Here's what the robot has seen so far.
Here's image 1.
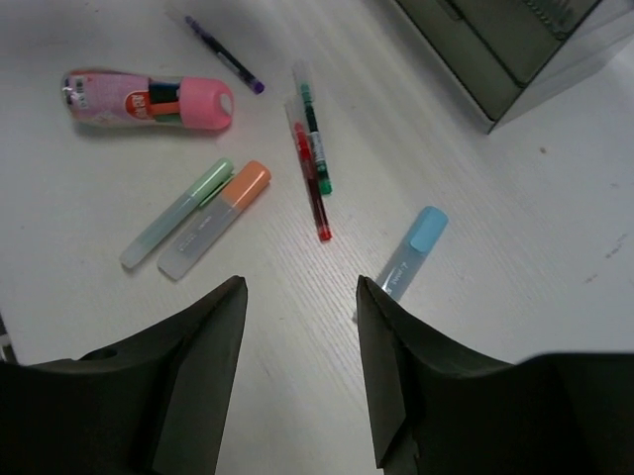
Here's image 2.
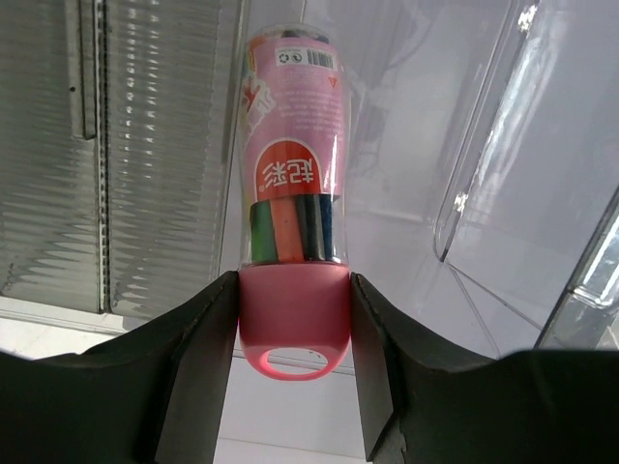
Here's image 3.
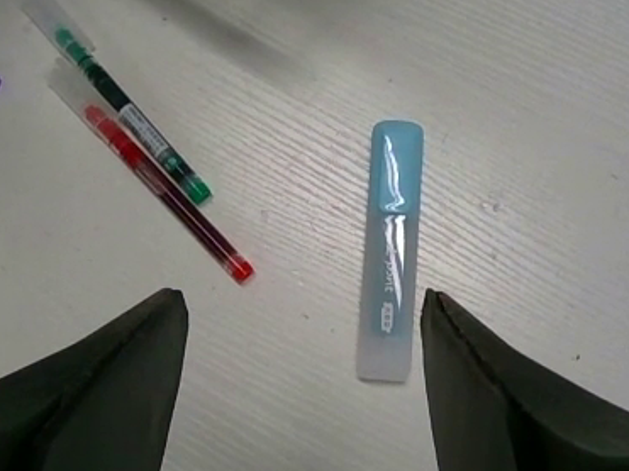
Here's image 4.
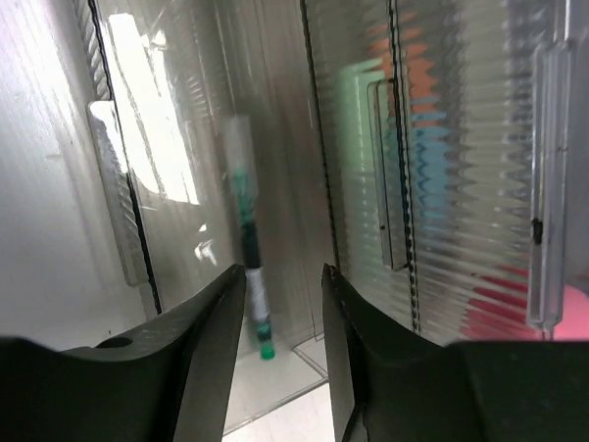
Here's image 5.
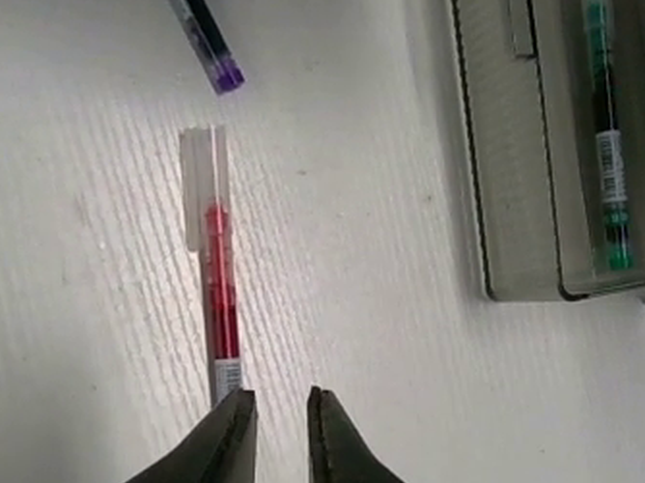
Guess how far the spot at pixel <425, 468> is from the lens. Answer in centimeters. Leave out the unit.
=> 29.7
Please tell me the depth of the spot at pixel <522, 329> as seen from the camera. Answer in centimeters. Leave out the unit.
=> 32.0
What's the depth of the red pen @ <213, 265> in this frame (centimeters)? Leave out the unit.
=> 27.1
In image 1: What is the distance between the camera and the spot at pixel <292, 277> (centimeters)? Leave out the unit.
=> 31.8
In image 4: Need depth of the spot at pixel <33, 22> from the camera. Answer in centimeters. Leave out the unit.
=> 16.5
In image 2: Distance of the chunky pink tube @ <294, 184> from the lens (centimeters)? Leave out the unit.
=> 13.5
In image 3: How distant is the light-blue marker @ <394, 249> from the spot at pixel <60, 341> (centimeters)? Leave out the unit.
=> 16.1
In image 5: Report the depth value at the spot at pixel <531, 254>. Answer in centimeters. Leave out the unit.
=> 28.3
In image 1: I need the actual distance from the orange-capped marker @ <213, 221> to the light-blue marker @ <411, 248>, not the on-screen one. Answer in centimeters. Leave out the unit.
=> 16.3
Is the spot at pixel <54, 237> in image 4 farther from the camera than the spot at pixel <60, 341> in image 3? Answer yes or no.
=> No
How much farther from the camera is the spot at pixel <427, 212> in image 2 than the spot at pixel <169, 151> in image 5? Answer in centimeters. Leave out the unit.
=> 13.9
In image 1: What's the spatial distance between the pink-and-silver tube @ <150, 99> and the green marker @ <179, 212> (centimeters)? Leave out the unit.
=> 9.7
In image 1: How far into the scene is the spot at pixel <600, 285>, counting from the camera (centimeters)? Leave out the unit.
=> 33.3
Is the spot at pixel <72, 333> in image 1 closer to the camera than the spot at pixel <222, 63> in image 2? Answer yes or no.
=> No
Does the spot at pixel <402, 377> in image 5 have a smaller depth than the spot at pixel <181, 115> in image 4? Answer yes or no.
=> No
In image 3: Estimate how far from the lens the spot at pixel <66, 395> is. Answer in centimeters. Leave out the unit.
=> 8.9
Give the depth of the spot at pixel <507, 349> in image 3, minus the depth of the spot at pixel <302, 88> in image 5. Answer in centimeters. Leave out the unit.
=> -18.9
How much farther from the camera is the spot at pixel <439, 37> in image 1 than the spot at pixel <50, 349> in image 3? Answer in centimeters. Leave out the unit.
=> 7.2
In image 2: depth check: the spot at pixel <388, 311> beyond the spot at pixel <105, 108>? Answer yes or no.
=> No
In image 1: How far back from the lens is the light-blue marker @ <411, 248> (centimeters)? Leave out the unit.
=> 31.7
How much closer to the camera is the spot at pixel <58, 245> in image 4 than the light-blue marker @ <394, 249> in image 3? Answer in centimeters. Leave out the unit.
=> 12.4
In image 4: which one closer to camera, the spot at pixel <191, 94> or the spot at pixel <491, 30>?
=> spot at pixel <491, 30>
